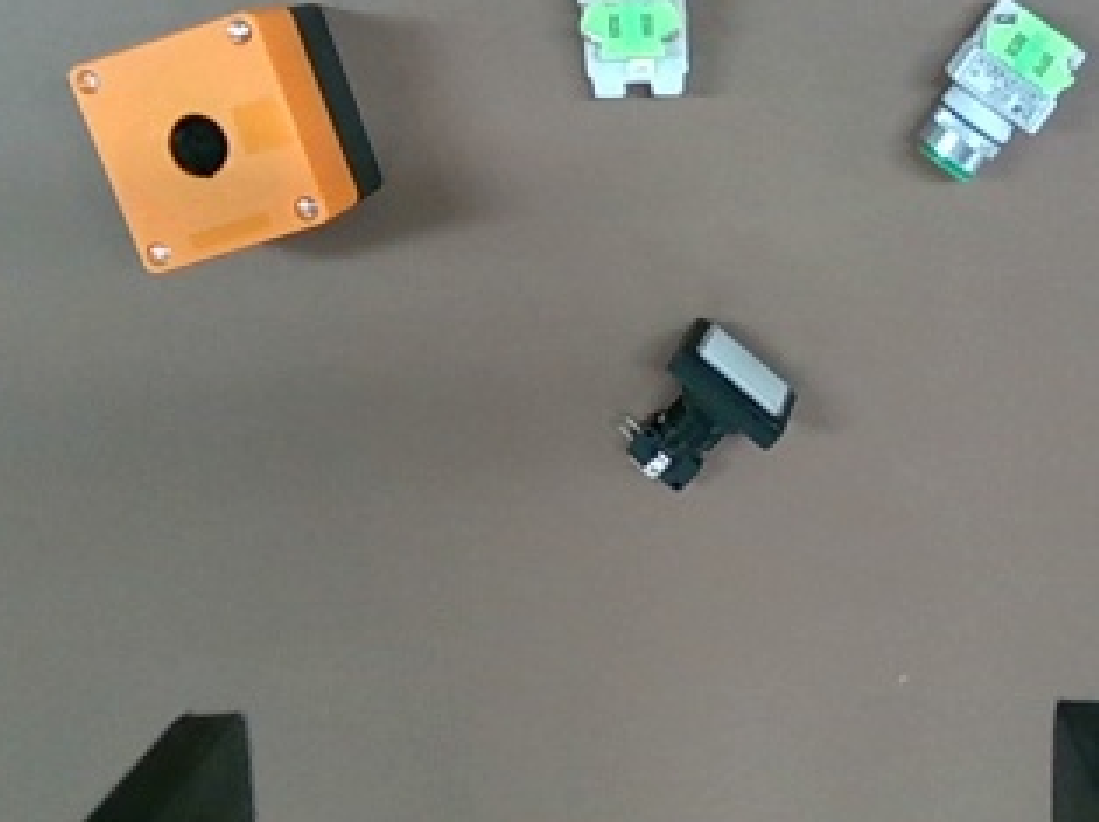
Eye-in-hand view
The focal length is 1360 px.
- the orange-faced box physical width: 89 millimetres.
